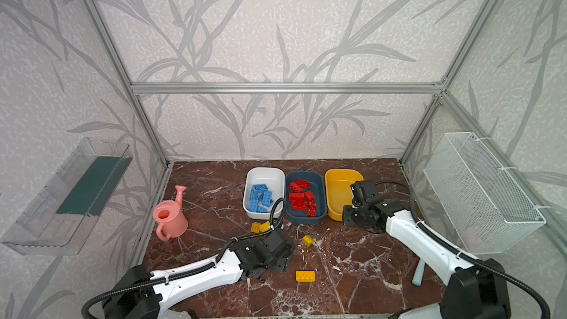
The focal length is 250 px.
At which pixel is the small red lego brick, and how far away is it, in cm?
(309, 196), 106.1 cm
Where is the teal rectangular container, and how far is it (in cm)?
(317, 181), 109.1 cm
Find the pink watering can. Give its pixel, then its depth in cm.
(173, 223), 89.1 cm
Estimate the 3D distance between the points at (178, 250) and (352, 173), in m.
0.775
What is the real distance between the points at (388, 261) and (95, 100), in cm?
113.6
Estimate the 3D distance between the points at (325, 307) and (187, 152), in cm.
91.3
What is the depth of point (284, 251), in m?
0.631
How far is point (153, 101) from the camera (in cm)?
101.7
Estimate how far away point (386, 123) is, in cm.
111.8
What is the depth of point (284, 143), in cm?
120.0
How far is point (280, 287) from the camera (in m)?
0.853
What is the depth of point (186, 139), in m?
1.168
